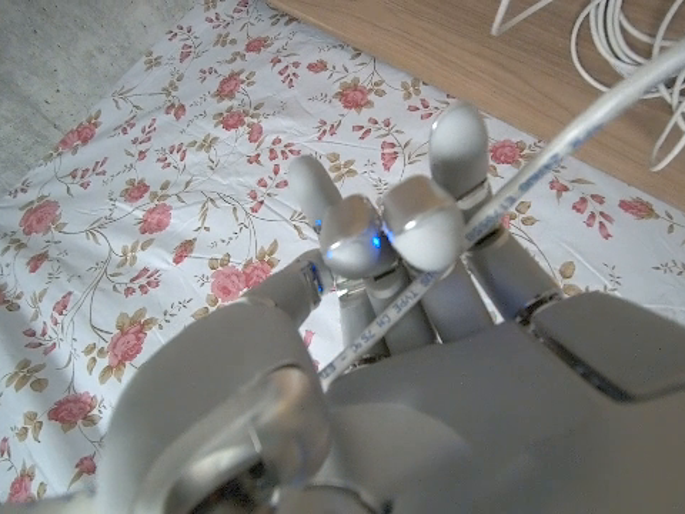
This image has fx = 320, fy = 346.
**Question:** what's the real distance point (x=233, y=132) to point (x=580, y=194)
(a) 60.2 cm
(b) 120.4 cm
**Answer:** a

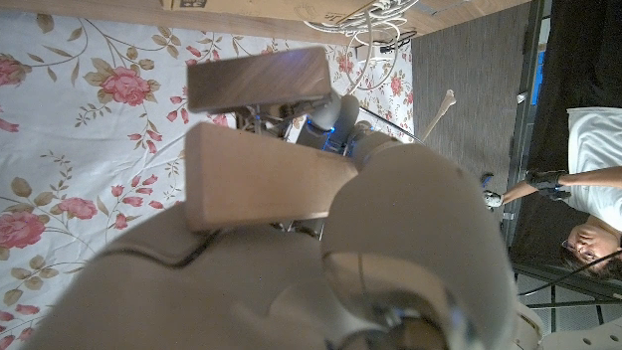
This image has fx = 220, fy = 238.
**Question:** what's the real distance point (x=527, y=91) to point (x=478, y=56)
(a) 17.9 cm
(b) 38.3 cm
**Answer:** b

